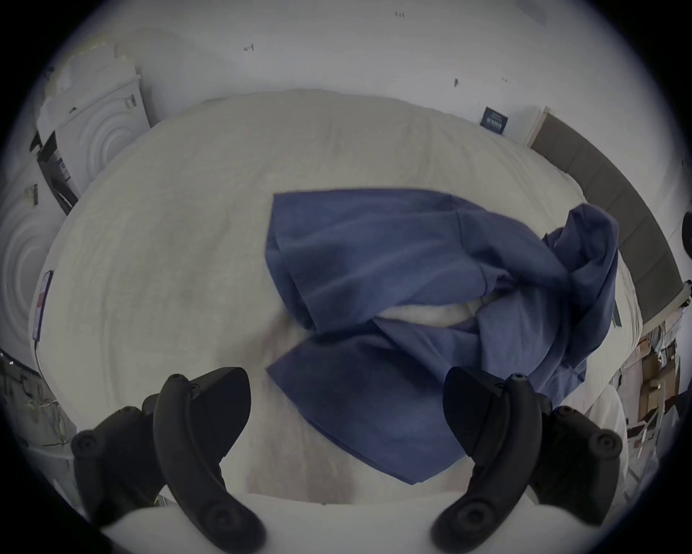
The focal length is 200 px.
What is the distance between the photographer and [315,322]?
13.3cm

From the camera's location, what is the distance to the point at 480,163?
0.334 m

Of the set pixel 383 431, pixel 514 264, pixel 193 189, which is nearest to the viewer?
pixel 383 431

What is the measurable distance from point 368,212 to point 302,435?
19.5 centimetres

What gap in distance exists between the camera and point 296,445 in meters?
0.101

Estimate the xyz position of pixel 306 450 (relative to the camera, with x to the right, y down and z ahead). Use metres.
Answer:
(-0.025, 0.111, 0.100)

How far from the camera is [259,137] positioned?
0.947 ft

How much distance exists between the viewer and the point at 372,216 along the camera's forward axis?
19.3 cm

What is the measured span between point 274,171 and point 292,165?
0.085 feet

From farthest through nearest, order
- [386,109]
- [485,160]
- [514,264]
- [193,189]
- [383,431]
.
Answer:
1. [386,109]
2. [485,160]
3. [193,189]
4. [514,264]
5. [383,431]

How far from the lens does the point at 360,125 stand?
0.344 metres

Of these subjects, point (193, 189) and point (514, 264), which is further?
point (193, 189)

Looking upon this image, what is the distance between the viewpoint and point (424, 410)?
112mm

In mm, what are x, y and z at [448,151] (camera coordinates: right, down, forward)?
(205, -253, 330)

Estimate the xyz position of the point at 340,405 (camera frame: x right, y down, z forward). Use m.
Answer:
(-0.004, 0.080, 0.113)

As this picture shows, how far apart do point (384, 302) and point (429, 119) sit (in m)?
0.647

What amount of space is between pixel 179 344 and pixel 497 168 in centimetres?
60.7

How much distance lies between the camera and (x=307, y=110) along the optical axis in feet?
1.283

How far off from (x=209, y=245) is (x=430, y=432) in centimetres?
23.9

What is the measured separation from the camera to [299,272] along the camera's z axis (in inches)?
5.91

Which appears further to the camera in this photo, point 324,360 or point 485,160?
point 485,160

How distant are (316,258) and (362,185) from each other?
0.124m

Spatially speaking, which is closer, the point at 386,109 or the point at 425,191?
the point at 425,191
